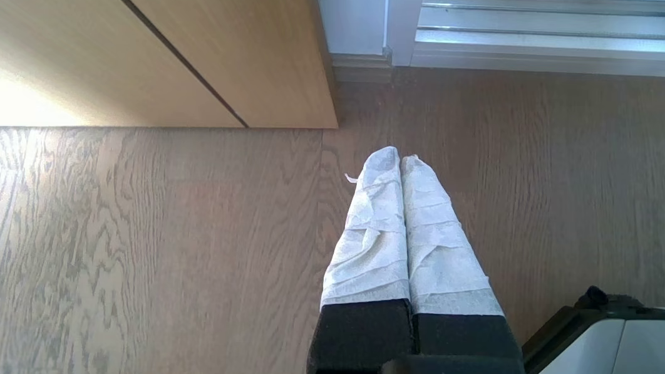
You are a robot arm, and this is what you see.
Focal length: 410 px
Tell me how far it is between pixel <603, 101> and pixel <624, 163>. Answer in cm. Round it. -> About 12 cm apart.
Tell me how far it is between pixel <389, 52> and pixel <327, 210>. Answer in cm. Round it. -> About 29 cm apart.
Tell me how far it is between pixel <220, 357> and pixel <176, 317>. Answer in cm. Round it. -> About 10 cm apart.
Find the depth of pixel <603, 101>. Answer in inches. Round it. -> About 29 in from the camera.
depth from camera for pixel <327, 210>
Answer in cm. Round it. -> The camera is 73 cm from pixel <327, 210>.
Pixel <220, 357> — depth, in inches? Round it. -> Somewhere near 27 in.
